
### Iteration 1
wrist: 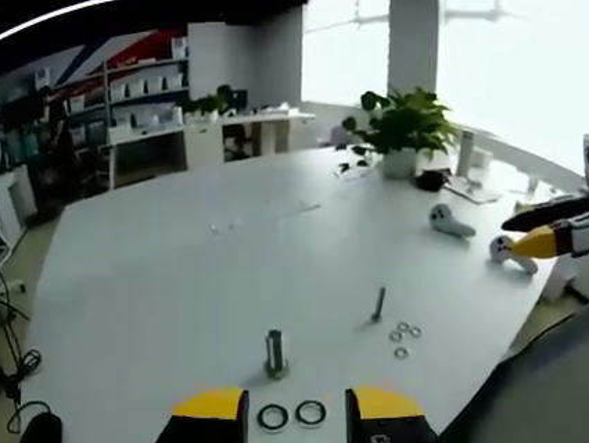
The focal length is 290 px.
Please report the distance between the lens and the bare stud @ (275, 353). Approximately 0.30 m
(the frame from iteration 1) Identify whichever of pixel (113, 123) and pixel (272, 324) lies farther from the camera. Pixel (113, 123)
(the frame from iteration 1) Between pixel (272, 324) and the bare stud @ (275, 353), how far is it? Approximately 0.09 m

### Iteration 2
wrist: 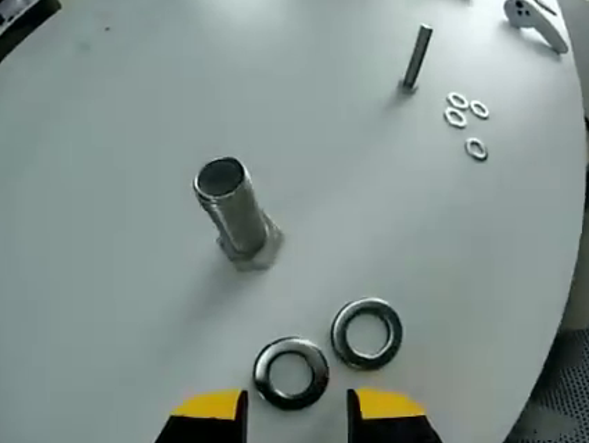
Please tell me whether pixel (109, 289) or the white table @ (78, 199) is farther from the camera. The white table @ (78, 199)

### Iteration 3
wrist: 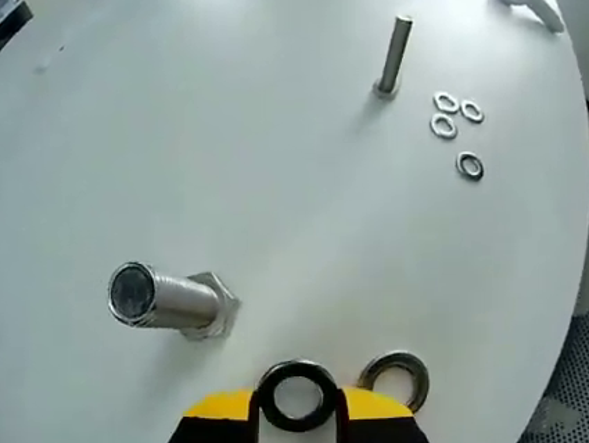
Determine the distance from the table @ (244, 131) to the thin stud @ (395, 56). Approximately 0.10 m
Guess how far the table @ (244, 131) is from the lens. Approximately 0.16 m

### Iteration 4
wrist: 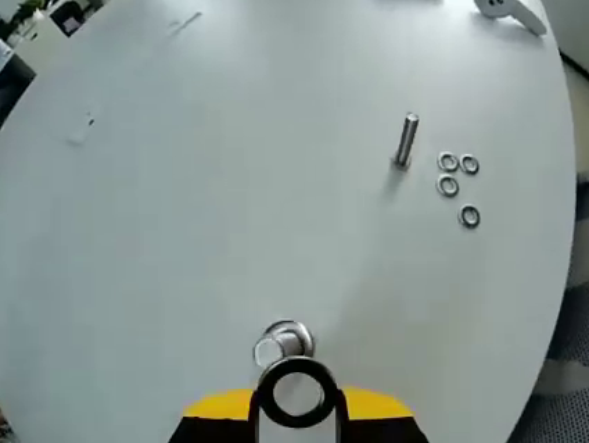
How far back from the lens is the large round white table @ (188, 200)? Approximately 0.25 m
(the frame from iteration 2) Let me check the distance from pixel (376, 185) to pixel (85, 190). Approximately 0.20 m
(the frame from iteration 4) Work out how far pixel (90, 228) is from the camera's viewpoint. Approximately 0.26 m

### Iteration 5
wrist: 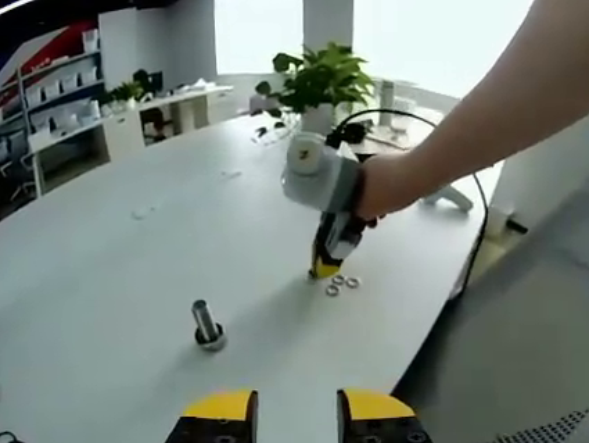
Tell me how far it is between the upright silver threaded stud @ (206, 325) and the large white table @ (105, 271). Approximately 0.27 m
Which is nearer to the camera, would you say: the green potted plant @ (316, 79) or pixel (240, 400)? Pixel (240, 400)
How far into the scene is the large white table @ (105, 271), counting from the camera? Approximately 0.43 m

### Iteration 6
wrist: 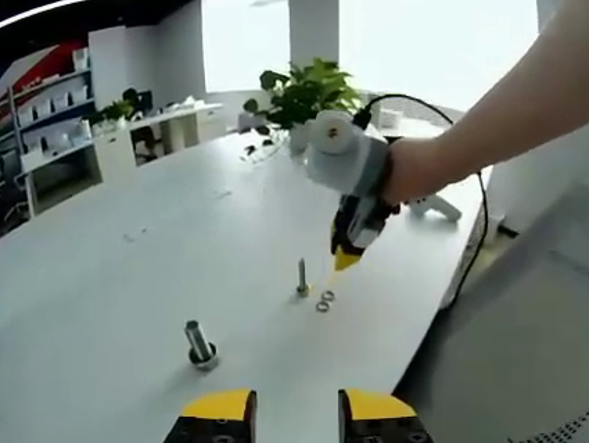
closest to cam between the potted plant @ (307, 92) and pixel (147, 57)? The potted plant @ (307, 92)
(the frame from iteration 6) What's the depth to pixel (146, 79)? Approximately 4.72 m
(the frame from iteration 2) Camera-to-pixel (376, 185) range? Approximately 0.16 m
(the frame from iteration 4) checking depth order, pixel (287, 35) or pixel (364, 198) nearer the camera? Pixel (364, 198)
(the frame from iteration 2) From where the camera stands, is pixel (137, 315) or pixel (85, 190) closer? Pixel (137, 315)
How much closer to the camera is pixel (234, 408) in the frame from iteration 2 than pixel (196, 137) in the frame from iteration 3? 0.08 m
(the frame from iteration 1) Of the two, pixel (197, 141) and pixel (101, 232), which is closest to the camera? Pixel (101, 232)
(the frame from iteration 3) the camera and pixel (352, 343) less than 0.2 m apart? Yes
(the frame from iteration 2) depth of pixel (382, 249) Approximately 0.15 m
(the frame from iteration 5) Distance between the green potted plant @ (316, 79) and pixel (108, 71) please Approximately 5.22 m
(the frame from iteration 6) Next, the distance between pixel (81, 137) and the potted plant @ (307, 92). Approximately 2.92 m
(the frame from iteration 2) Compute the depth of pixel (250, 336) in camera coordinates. Approximately 0.13 m
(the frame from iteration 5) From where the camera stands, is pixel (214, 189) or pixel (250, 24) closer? Pixel (214, 189)
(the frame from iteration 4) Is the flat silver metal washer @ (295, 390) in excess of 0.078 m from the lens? Yes
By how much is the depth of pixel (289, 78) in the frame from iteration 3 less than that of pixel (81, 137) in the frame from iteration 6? 2.36 m
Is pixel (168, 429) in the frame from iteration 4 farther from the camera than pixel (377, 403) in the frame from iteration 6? Yes
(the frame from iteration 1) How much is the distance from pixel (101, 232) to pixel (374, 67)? Approximately 3.46 m
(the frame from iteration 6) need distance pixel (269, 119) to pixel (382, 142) Approximately 0.79 m
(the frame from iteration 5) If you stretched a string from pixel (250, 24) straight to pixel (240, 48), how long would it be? Approximately 0.42 m
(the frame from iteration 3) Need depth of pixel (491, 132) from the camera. Approximately 0.16 m
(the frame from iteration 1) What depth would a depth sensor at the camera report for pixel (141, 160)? Approximately 4.36 m
